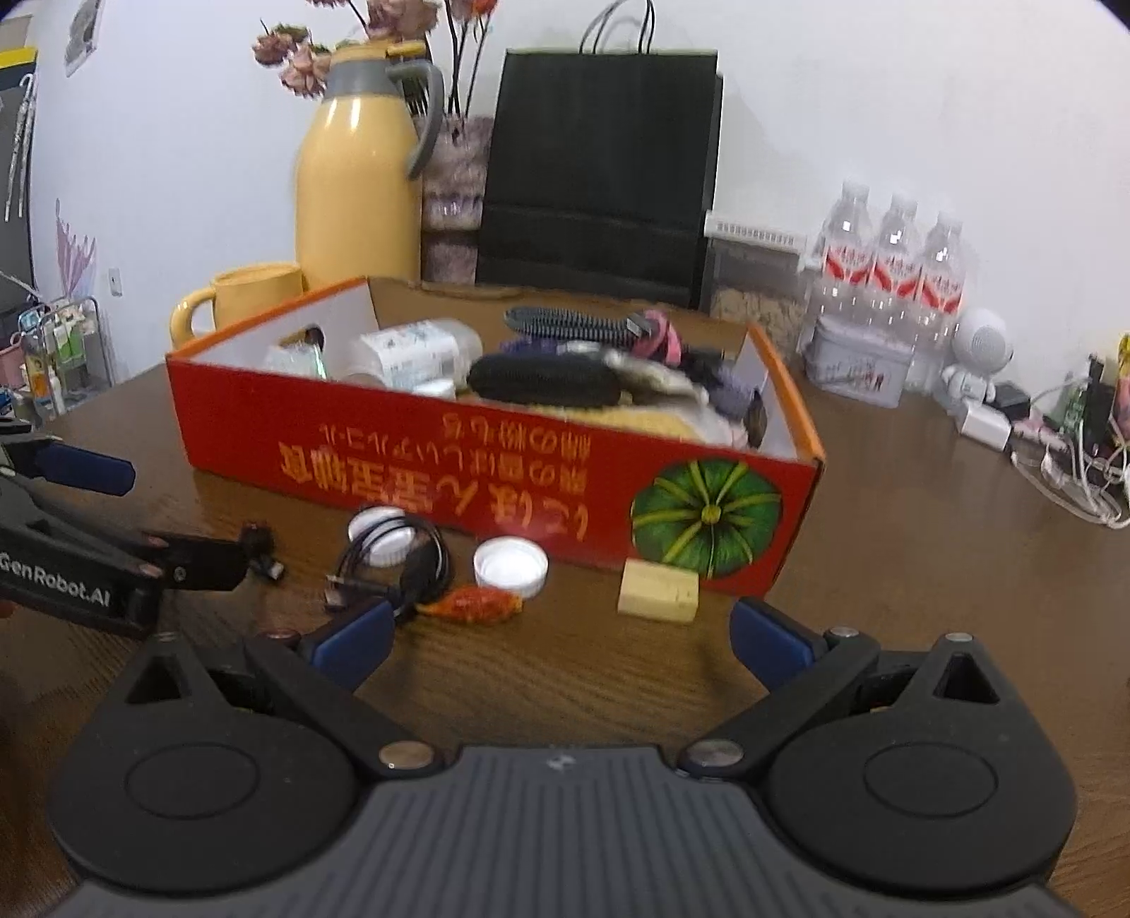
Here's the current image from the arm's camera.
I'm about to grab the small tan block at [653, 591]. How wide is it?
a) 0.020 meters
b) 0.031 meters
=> b)
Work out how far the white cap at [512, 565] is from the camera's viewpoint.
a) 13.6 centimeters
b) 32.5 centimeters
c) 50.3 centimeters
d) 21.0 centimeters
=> d)
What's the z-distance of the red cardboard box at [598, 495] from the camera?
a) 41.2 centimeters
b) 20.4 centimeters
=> b)
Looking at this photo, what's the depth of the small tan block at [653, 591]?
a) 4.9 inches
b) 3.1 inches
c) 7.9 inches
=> c)
